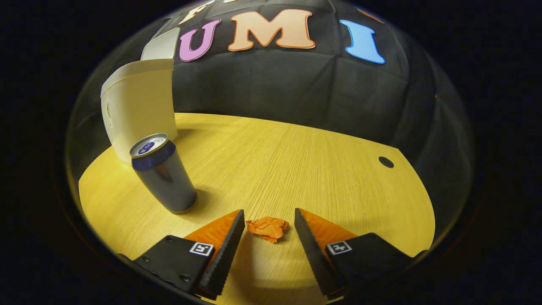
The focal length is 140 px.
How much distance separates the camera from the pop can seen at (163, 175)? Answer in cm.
approx. 11.9 cm
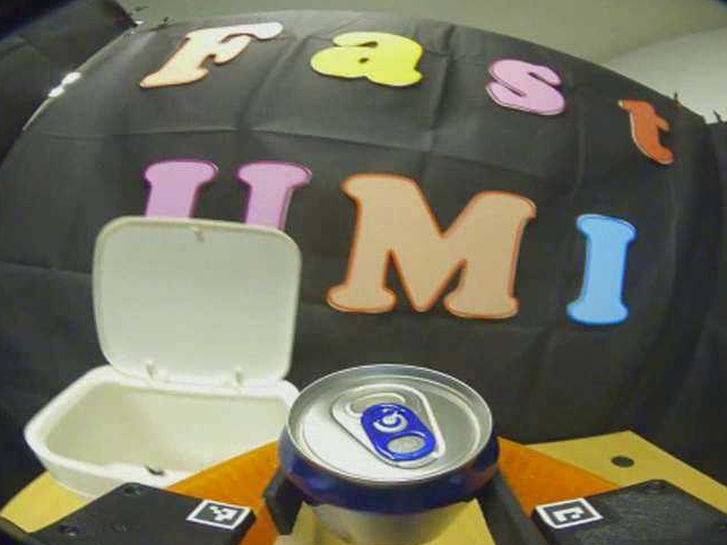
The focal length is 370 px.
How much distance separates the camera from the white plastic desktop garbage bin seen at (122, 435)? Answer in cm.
approx. 27.7 cm
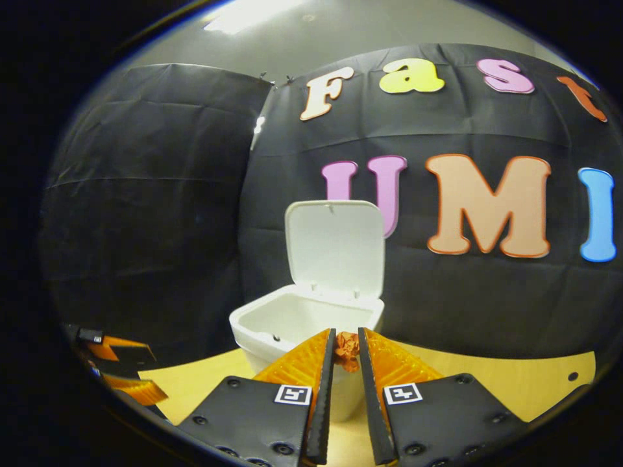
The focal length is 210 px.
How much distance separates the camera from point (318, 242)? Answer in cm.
approx. 36.2 cm
